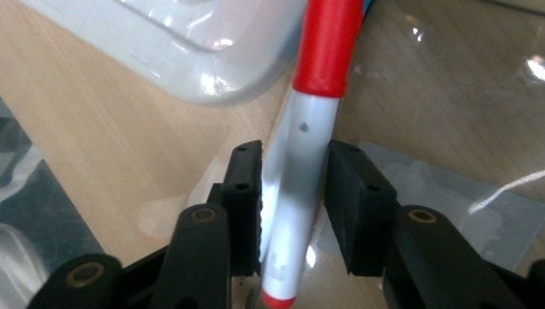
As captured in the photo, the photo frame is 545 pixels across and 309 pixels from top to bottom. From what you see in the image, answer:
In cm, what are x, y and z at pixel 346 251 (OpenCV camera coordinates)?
(1.9, 2.6, 8.2)

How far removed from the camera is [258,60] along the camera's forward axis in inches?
4.91

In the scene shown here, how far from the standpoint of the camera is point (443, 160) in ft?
0.397

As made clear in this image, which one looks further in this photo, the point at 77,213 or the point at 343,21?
the point at 77,213

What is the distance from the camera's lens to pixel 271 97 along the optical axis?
13.4 cm

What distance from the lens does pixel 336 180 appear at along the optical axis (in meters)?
0.092

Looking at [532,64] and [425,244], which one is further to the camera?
[532,64]

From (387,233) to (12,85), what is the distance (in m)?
0.206

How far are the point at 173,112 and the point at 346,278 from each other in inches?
4.35

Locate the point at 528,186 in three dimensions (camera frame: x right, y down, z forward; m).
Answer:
(0.095, 0.012, 0.116)

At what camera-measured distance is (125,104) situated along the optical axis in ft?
0.497

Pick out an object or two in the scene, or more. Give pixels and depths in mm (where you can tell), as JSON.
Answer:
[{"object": "lid", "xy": [177, 33], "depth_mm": 134}, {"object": "red cap", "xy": [329, 47], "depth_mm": 83}, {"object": "clear plastic container", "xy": [445, 91]}]

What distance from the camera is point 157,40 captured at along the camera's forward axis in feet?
0.449

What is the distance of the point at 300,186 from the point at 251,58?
6.0 centimetres

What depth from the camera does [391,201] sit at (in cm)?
7.4

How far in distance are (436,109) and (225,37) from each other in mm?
89

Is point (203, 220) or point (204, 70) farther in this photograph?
point (204, 70)

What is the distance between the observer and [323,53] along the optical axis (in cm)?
8.4
